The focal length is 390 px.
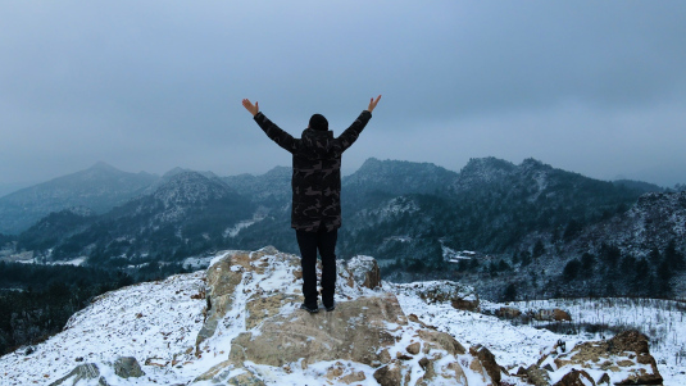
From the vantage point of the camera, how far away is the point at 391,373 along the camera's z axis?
6269mm

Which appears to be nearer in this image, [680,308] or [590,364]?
[590,364]

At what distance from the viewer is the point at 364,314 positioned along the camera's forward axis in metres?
8.01

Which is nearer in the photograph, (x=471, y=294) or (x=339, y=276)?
(x=339, y=276)

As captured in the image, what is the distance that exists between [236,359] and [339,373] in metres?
1.96

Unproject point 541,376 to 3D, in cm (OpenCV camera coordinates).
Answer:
(411, 382, 809)

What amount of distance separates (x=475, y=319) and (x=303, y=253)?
63.6ft

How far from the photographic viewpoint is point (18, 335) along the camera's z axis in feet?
228

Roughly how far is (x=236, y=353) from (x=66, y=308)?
8809 cm

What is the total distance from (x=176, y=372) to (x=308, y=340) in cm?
253

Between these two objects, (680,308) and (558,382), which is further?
(680,308)

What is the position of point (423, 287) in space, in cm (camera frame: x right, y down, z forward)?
(695, 831, 3377)

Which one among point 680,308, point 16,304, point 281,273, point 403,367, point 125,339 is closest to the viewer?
point 403,367

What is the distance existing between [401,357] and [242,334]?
10.2ft

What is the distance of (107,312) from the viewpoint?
23908 millimetres

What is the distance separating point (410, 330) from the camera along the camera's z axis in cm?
758

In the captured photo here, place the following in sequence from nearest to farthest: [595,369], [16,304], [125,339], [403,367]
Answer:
[403,367], [595,369], [125,339], [16,304]

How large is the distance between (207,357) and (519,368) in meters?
7.12

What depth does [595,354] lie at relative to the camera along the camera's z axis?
29.2ft

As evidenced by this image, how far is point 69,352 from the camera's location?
16.7 metres

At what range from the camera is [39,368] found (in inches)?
597

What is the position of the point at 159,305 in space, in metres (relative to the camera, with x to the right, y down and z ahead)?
(-9.95, 6.16, 20.77)

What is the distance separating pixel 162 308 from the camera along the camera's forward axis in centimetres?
2012
